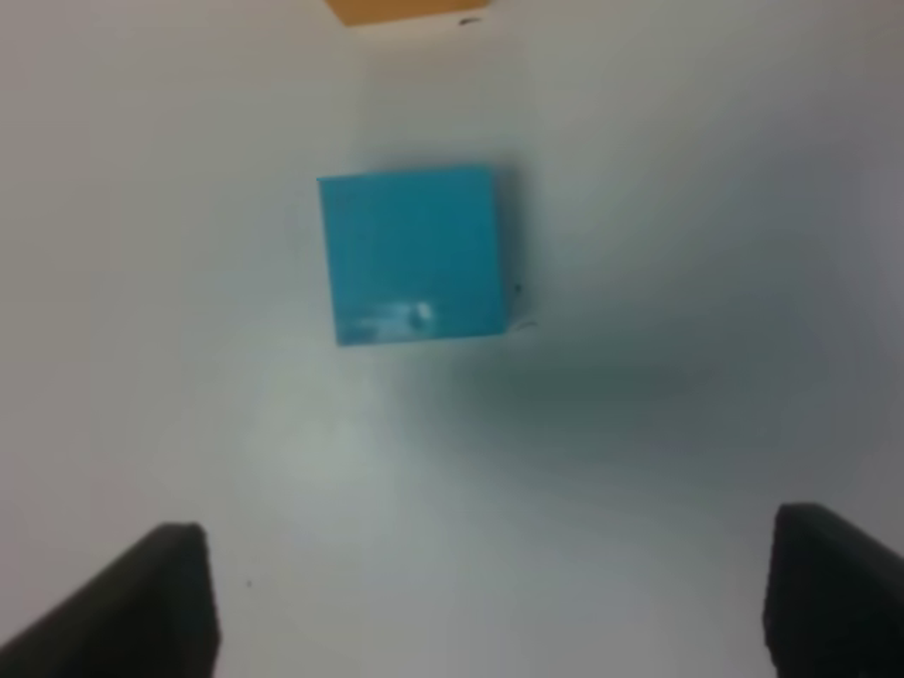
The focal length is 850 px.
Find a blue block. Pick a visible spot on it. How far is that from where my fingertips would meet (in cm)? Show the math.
Where the fingertips would meet: at (482, 562), depth ~ 12.0 cm
Blue block: at (413, 239), depth ~ 19.1 cm
Forward = object depth - fingertip depth = 19.1 - 12.0 = 7.1 cm
Right of the fingertips ~ -1.3 cm
Down from the fingertips ~ -5.4 cm
Total distance = sqrt(forward**2 + right**2 + down**2) = sqrt(7.1**2 + (-1.3)**2 + (-5.4)**2) = 9.0 cm
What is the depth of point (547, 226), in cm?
22.8
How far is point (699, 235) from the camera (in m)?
0.224
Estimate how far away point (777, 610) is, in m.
0.116
